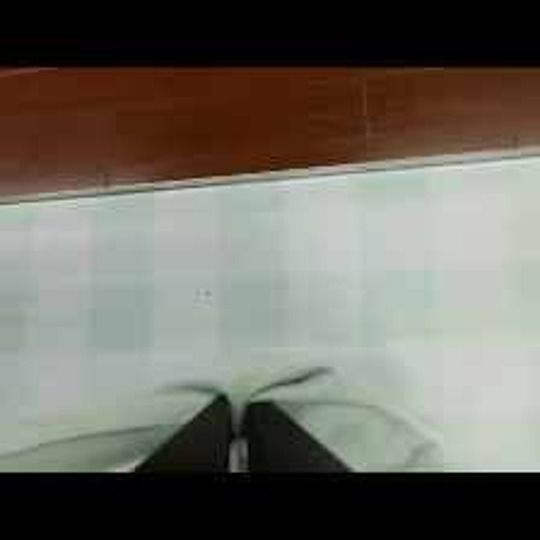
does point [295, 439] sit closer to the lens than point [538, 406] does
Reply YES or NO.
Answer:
YES
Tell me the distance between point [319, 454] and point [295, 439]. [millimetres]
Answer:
Straight line: 10 millimetres.
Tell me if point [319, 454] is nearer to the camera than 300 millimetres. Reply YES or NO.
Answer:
YES
